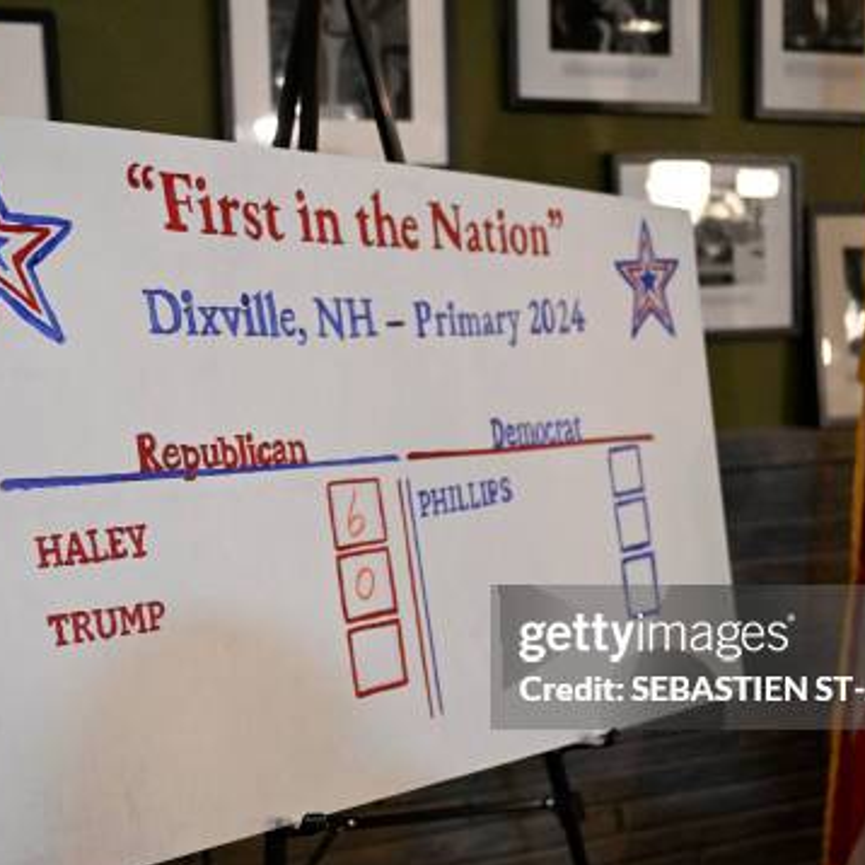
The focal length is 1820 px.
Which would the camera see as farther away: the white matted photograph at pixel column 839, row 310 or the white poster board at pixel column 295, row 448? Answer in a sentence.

That would be the white matted photograph.

